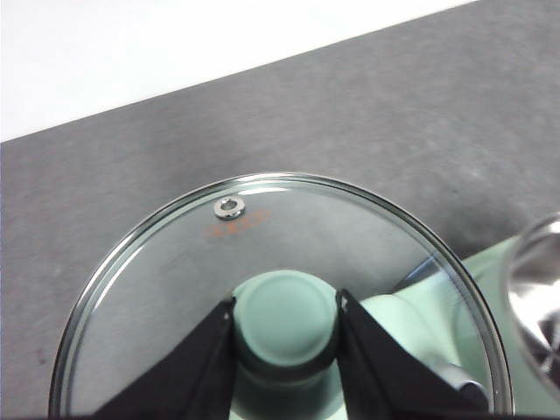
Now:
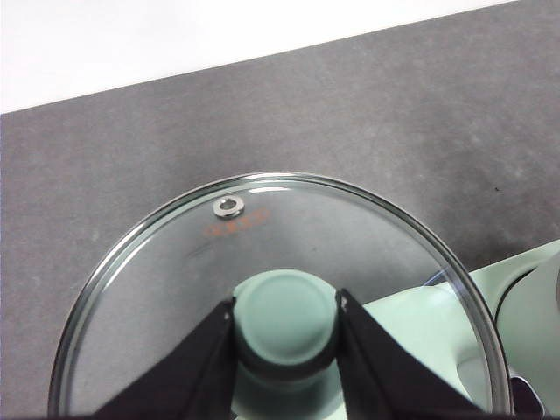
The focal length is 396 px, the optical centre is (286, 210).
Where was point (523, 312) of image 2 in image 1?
hidden
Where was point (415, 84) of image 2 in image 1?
[369, 94]
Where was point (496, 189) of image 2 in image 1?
[454, 191]
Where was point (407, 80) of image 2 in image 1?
[361, 90]
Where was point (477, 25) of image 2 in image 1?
[426, 32]
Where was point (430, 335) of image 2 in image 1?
hidden
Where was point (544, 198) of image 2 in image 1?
[501, 195]
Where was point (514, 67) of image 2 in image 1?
[464, 70]
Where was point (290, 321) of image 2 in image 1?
moved
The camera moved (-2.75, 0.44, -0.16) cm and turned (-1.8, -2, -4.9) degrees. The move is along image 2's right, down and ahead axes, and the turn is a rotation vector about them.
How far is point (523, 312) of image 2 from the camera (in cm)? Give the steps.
In image 1: hidden, so can't triangulate
Depth: about 28.7 cm
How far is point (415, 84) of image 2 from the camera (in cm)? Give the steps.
In image 1: (369, 94)
Lens distortion: small
Without the rotation = (369, 94) rotated by (1.8, 2, 4.9) degrees = (395, 88)
Disparity in x = 395 - 415 = -20 px
Pixels from centre = 395 - 286 = 109 px
Depth = (focal length * move right - pixels from centre * move ahead) / disparity = (396 * (-2.75) - 109 * (-0.16)) / (-20) = (-1089 - (-17.44)) / (-20) = -1071.56 / (-20) = 53.6 cm
